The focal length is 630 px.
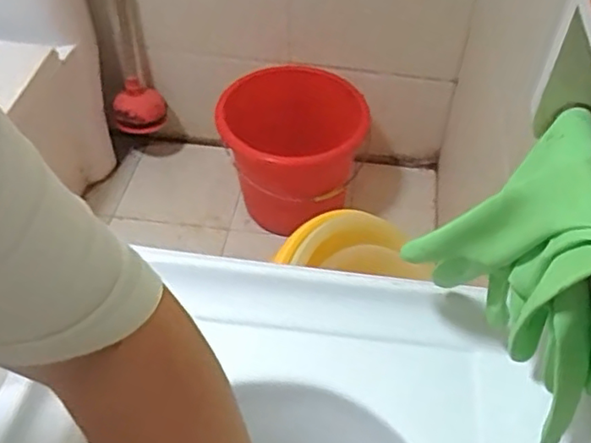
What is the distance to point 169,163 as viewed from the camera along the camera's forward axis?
6.043ft

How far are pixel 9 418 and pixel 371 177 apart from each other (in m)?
1.295

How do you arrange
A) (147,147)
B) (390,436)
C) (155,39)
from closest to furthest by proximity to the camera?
(390,436)
(155,39)
(147,147)

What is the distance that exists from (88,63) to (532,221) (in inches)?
54.74

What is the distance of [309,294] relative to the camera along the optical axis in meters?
0.547

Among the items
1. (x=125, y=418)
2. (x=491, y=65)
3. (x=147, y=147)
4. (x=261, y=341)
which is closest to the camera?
(x=125, y=418)

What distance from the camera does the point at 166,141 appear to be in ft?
6.016

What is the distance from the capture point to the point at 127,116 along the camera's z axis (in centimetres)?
166.5

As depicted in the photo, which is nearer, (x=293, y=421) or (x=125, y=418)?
(x=125, y=418)

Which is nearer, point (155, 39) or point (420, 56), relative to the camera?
point (420, 56)

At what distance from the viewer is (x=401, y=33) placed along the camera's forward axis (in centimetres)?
145.1

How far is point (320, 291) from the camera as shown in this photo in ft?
1.791

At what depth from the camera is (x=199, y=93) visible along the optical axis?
172.1 cm

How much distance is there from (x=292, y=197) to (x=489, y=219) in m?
1.064

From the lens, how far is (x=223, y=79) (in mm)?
1671

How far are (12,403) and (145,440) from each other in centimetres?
20.0

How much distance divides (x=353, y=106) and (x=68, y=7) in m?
0.673

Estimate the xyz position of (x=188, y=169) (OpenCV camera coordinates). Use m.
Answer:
(-0.306, -0.150, 1.832)

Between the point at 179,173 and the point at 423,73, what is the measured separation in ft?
2.476

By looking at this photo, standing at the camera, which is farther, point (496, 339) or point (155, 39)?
point (155, 39)

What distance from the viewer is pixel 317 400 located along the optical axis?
0.517 m

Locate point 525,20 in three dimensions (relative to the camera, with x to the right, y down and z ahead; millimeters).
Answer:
(467, -408, 1245)

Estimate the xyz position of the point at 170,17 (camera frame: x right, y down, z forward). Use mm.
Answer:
(-313, -514, 1600)
